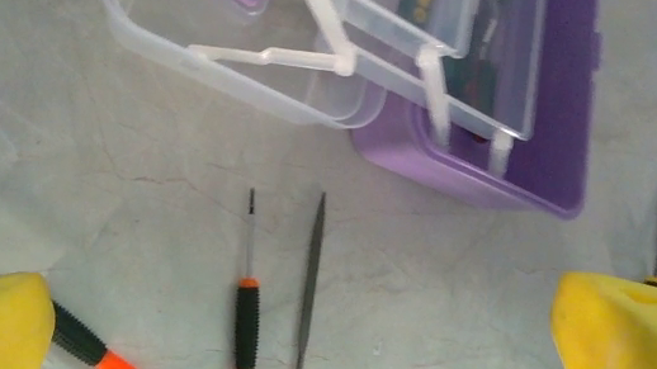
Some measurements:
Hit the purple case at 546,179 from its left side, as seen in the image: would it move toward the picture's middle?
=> No
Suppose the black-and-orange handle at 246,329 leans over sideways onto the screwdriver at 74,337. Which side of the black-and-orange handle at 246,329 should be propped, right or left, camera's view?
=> Left
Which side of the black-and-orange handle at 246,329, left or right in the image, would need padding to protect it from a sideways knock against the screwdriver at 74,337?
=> Left
